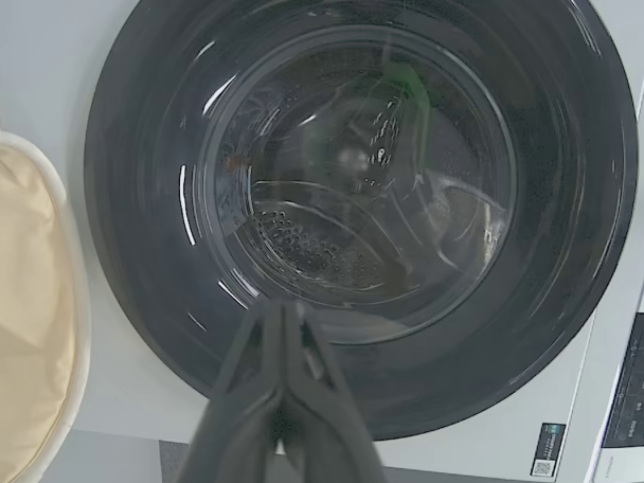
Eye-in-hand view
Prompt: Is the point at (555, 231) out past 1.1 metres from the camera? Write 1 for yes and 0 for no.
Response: 0

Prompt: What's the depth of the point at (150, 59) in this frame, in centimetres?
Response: 44.5

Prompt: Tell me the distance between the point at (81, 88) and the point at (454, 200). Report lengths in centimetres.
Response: 37.9

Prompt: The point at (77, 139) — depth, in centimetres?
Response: 51.7

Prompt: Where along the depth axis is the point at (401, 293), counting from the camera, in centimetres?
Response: 52.1

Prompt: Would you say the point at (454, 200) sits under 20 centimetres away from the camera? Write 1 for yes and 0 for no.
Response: 0

